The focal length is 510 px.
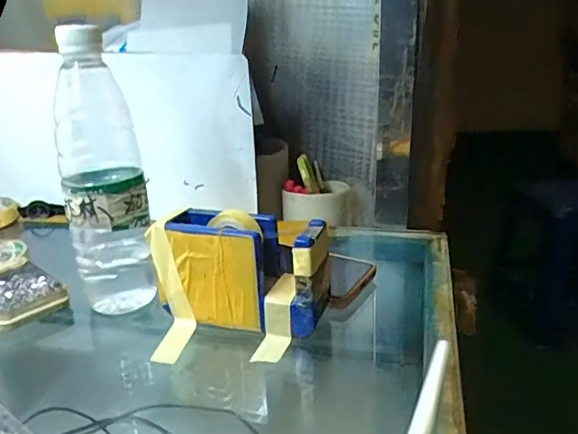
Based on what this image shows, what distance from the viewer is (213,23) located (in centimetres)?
60.2

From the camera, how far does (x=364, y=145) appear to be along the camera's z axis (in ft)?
2.097

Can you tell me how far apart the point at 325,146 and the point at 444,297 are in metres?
0.295

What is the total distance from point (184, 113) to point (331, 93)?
190mm

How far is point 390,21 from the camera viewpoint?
1.617 feet

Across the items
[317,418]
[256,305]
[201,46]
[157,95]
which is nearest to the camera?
[256,305]

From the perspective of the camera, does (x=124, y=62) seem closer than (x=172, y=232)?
No

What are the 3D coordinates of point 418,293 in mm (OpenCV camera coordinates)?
(148, 88, 582)

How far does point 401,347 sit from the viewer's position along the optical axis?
61.9cm

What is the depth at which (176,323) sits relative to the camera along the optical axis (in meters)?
0.409

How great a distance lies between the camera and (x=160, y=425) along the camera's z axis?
533mm

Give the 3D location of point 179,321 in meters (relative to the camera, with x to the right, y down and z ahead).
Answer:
(-0.089, 0.085, 0.410)

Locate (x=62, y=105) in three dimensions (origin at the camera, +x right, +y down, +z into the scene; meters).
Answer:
(-0.174, -0.086, 0.386)

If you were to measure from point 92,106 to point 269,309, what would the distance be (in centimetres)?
21.1

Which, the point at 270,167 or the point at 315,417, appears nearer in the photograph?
the point at 315,417

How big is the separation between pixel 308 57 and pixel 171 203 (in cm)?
25.1

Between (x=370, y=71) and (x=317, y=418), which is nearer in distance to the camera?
(x=317, y=418)

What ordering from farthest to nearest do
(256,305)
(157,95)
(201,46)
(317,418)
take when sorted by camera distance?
(201,46)
(157,95)
(317,418)
(256,305)

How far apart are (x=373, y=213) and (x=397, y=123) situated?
0.114 metres

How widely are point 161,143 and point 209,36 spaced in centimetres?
14.4

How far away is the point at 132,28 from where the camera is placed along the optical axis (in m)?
0.649

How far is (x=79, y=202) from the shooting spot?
390 mm

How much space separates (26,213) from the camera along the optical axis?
26.74 inches
